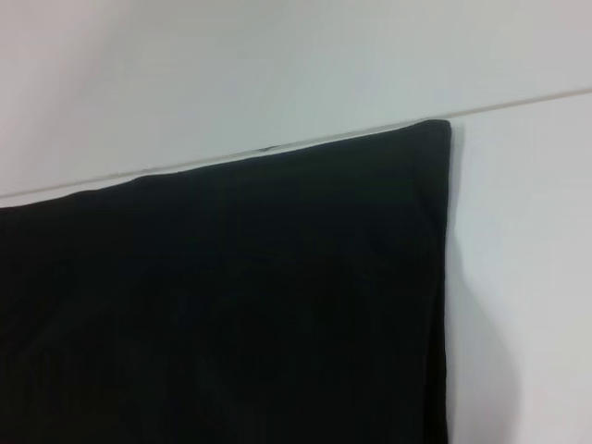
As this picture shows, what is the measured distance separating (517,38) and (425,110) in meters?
0.080

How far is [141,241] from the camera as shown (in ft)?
1.306

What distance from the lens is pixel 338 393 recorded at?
0.264 metres

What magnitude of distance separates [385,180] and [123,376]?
7.52 inches

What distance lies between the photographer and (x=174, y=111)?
499 millimetres

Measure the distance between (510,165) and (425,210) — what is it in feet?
0.176

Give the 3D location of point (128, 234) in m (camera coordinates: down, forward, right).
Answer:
(0.008, 0.409, -0.126)

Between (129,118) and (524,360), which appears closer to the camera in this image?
(524,360)

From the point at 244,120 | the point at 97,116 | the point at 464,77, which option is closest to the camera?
the point at 464,77

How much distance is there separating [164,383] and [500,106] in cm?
25.5

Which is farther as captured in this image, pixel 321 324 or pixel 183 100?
pixel 183 100

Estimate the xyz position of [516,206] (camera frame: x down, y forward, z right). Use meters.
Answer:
(-0.009, 0.295, 0.112)

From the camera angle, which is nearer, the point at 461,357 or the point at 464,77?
the point at 461,357

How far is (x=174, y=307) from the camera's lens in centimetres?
34.3

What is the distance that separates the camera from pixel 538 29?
37.5 cm

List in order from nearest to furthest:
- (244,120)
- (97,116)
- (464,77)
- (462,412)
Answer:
1. (462,412)
2. (464,77)
3. (244,120)
4. (97,116)

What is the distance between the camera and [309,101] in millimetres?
427

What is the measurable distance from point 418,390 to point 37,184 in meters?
0.407

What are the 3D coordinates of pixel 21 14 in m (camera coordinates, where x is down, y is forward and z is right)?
(-0.320, 0.865, -0.429)

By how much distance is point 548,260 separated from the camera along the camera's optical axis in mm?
270

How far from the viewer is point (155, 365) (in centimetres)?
31.9

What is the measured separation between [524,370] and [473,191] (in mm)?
107

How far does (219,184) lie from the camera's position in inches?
15.92
